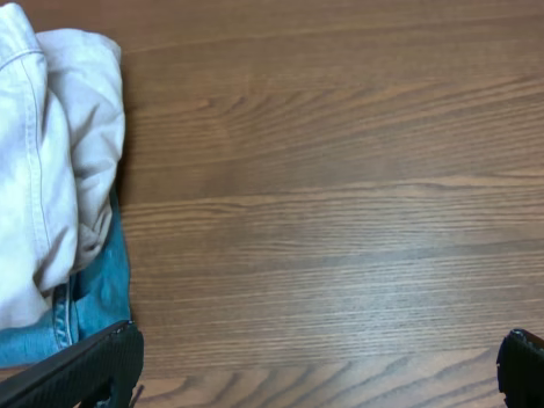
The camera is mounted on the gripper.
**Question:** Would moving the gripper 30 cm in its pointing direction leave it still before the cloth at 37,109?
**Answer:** no

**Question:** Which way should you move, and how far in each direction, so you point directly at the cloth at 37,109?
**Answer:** left by 23.0 cm, then up by 1.3 cm

